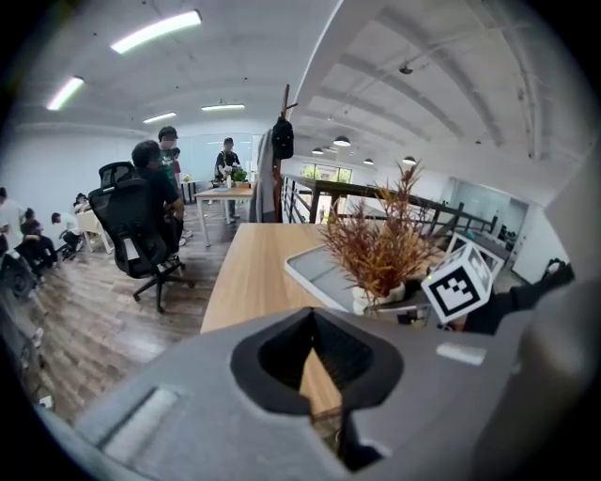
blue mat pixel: Not found.
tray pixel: column 315, row 272
